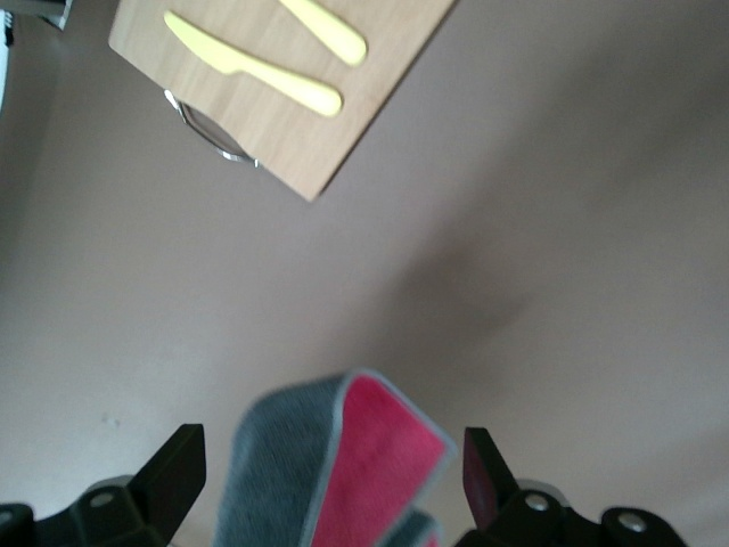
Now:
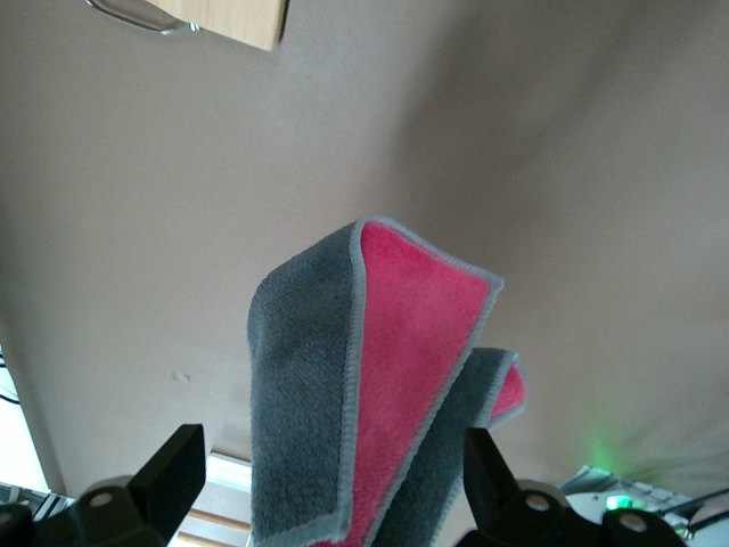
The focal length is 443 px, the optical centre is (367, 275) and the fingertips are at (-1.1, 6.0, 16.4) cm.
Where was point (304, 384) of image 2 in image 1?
[270, 523]
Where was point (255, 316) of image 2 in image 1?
[245, 429]
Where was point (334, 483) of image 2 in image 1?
out of view
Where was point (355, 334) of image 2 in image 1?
[319, 490]
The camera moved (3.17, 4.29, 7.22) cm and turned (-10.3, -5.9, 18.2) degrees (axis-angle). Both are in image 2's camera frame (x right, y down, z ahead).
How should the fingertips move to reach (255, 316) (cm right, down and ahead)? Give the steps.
In image 1: (245, 429)
Lens distortion: small
With the camera's turn undone = (245, 429) rotated by (10.3, 5.9, -18.2) degrees = (335, 364)
Parallax in x = 335 - 255 = 80 px
Pixels from centre = 335 - 367 = -32 px
Depth = (focal length · move right - pixels from centre · move ahead) / parallax = (443 · 3.17 - (-32) · 7.22) / 80 = (1404.31 - (-231.04)) / 80 = 1635.35 / 80 = 20.4 cm
Right of the camera = (x - centre x) · depth / focal length = (255 - 367) · 20.4 / 443 = -5.2 cm
Down from the camera = (y - centre y) · depth / focal length = (316 - 275) · 20.4 / 443 = 1.9 cm
Offset = (right, down, depth) - fingertips = (-5.2, 1.9, 20.4) - (-1.1, 6.0, 16.4) = (-4.1, -4.1, 4.0) cm
Would the fingertips close on that exact spot? no
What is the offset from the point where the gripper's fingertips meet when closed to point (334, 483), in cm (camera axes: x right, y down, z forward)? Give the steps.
In image 1: out of view, so can't triangulate
Depth ≈ 14.6 cm
Right of the camera = (x - centre x) · depth / focal length = (334 - 367) · 14.6 / 443 = -1.1 cm
Down from the camera = (y - centre y) · depth / focal length = (483 - 275) · 14.6 / 443 = 6.9 cm
Offset = (right, down, depth) - fingertips = (-1.1, 6.9, 14.6) - (-1.1, 6.0, 16.4) = (0.0, 0.9, -1.8) cm
Would the fingertips close on that exact spot? yes
